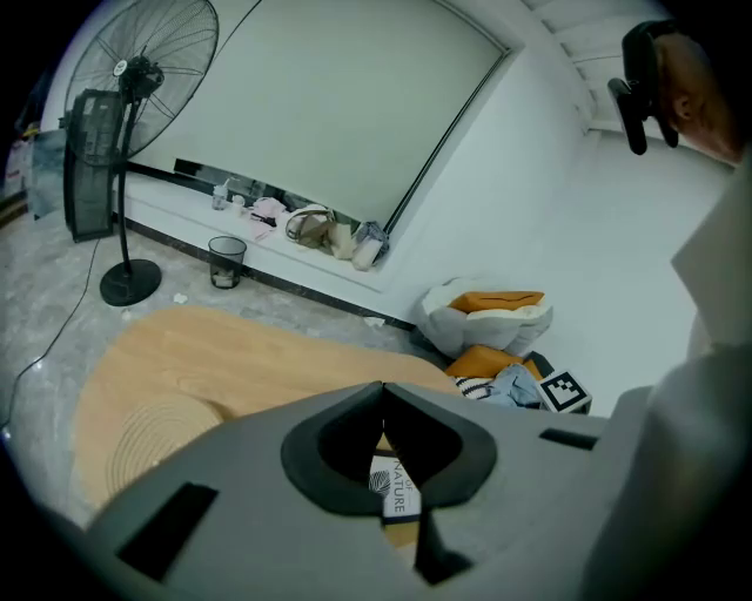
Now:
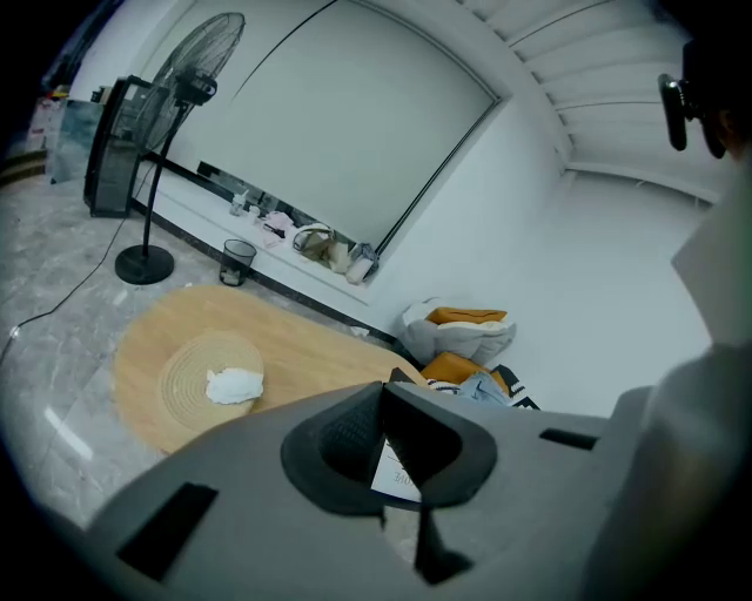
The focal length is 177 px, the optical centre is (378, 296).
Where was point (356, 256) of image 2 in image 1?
[362, 237]
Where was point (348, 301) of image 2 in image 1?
[357, 289]
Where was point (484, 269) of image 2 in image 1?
[510, 242]
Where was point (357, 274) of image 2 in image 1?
[365, 258]
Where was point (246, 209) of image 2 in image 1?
[229, 200]
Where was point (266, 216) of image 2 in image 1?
[253, 205]
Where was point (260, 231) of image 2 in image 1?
[247, 223]
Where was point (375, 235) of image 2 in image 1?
[381, 211]
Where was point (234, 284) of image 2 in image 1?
[227, 286]
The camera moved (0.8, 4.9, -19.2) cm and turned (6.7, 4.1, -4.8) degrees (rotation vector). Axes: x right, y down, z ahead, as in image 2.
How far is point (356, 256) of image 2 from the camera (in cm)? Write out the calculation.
Match in image 1: (362, 237)
Lens distortion: small
Without the rotation = (362, 237) rotated by (-6.7, -4.1, 4.8) degrees = (354, 257)
Parallax in x = 354 − 356 = -2 px, too small to triangulate
Depth ≈ 139.2 cm
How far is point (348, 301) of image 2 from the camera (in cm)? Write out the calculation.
Match in image 1: (357, 289)
Lens distortion: small
Without the rotation = (357, 289) rotated by (-6.7, -4.1, 4.8) degrees = (344, 307)
Parallax in y = 307 − 301 = 6 px, too small to triangulate
Depth ≈ 145.1 cm
